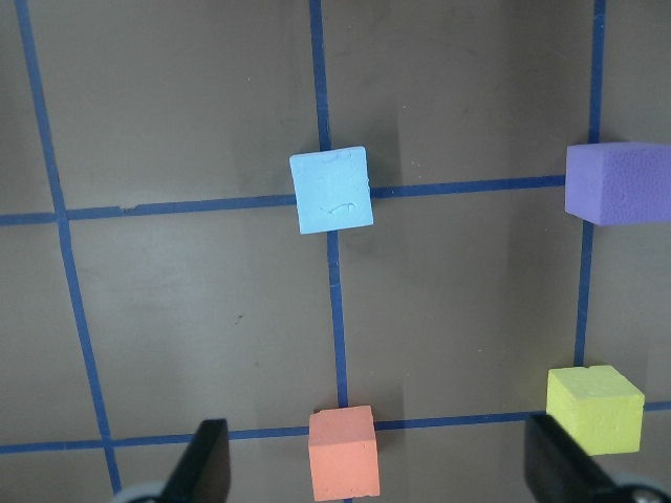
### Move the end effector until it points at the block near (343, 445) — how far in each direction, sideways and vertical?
The sideways and vertical offset from the gripper's axis to the block near (343, 445) is 0.9 cm left and 14.2 cm down.

